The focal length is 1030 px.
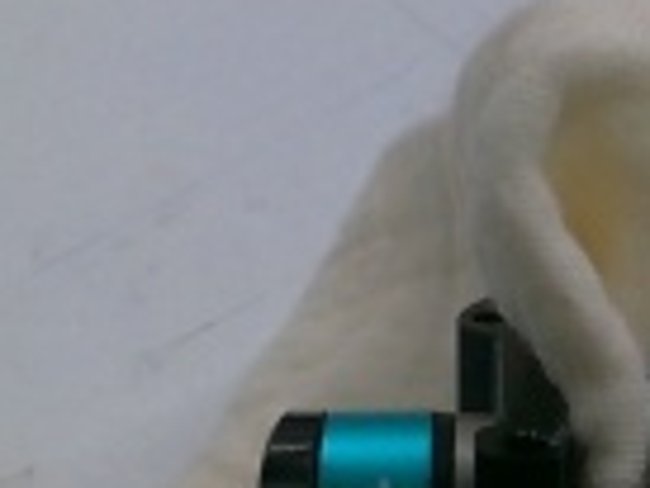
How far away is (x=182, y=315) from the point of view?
0.226 metres

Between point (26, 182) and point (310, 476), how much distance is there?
18.1 cm

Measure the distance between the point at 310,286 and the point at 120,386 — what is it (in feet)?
0.145

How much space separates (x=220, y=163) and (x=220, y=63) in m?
0.039

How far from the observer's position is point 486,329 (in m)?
0.100

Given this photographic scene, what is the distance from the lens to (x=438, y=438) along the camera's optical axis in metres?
0.088

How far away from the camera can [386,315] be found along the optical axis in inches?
8.44

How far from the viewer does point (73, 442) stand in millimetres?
204

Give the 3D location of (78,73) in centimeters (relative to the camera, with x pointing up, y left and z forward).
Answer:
(4.3, 6.1, 27.8)

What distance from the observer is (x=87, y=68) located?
0.918ft

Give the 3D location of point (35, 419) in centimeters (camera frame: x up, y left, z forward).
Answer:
(-3.4, 5.5, 20.7)

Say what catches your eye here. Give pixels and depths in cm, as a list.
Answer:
- pinched cloth (604, 206): 10.1 cm

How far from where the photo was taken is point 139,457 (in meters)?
0.202

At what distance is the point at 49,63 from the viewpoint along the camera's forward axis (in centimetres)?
28.1
